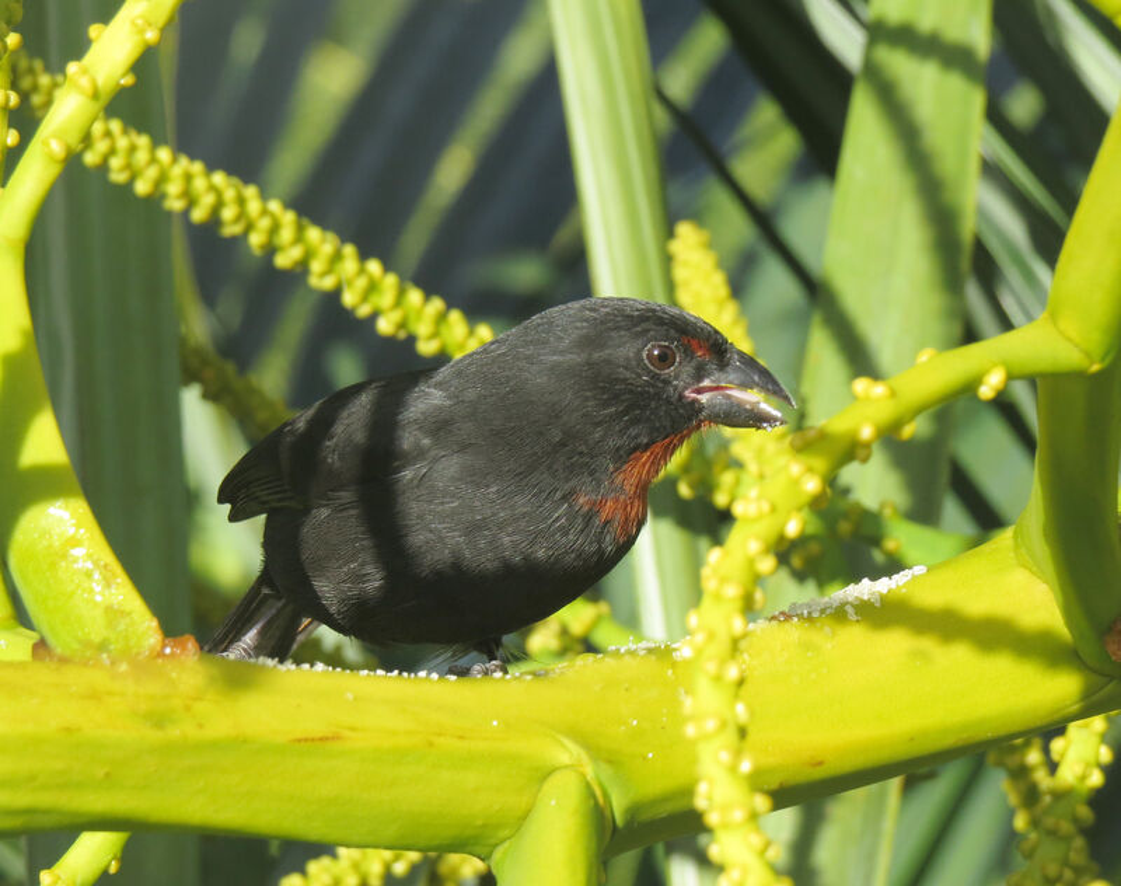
Let me know the depth of the black bird at pixel [481, 480].
About 36.7 centimetres.
The black bird at pixel [481, 480]: how wide?
About 4.5 centimetres.
